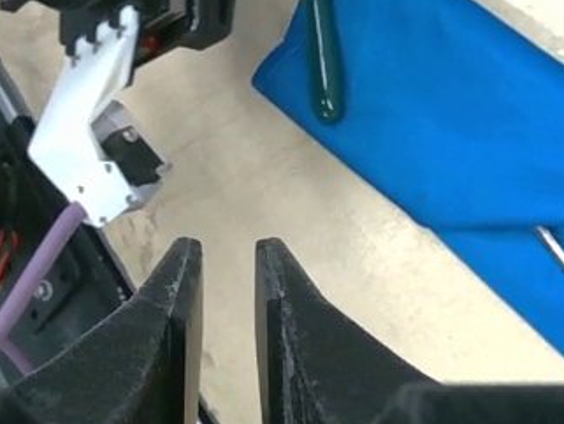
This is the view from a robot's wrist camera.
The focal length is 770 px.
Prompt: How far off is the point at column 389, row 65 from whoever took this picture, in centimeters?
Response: approximately 34.3 centimeters

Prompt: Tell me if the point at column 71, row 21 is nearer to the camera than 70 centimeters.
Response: yes

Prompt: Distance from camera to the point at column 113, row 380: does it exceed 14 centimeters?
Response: no

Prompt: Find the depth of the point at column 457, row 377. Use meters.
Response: approximately 0.352 meters

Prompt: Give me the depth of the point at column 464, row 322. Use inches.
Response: approximately 13.8 inches

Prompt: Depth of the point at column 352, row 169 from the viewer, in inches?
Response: approximately 14.3 inches

